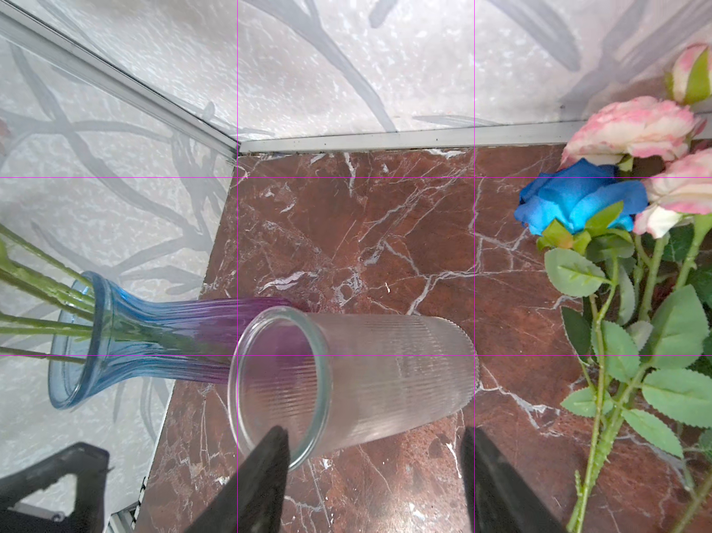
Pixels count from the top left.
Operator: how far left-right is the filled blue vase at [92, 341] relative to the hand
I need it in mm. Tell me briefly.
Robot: It's 195 mm to the left.
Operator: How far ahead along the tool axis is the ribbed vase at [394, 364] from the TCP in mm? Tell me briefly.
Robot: Looks like 65 mm.
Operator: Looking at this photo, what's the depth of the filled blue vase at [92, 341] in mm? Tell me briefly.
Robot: Close to 213 mm.
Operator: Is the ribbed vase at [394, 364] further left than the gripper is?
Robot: no
